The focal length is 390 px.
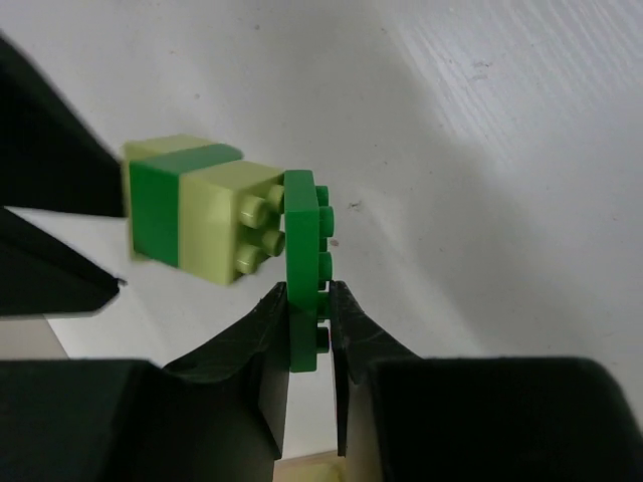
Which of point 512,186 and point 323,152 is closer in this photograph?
point 512,186

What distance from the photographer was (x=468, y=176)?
174mm

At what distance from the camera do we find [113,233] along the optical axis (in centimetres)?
36.0

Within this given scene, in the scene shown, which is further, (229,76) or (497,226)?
(229,76)

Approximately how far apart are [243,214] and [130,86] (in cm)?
23.3

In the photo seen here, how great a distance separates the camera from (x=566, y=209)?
157 millimetres

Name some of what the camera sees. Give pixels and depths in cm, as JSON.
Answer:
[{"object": "dark green plate", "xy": [301, 226], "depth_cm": 10.9}]

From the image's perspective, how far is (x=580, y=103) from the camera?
0.144 meters

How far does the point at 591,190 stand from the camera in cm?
15.1

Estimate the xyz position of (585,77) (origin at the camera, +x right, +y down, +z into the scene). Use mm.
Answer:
(95, -61, 141)

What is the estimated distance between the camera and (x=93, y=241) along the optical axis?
15.21 inches

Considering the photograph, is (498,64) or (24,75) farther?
(498,64)

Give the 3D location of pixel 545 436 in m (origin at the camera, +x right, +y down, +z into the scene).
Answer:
(0.017, 0.015, 0.030)

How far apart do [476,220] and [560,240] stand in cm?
3.4

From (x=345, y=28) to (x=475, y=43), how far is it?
0.201ft

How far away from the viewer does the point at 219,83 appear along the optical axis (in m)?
0.235

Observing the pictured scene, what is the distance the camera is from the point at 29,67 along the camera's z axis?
0.134 meters

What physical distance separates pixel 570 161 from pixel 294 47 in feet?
0.456
